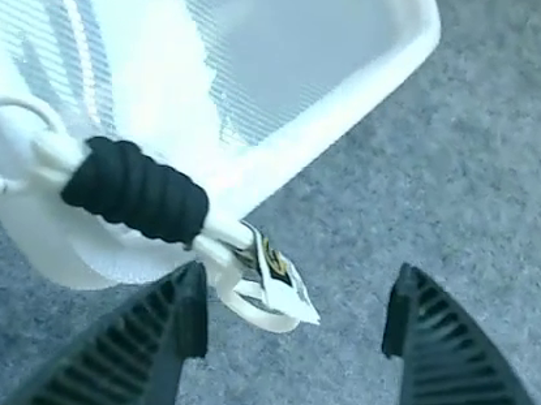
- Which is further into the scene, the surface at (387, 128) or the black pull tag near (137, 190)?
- Farther: the surface at (387, 128)
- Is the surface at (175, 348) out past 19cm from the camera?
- no
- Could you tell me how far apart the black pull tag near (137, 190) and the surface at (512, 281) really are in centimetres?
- ~20.0cm
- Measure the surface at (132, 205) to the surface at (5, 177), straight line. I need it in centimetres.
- I get 2.9cm.
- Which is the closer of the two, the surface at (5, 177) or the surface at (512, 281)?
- The surface at (5, 177), it seems.
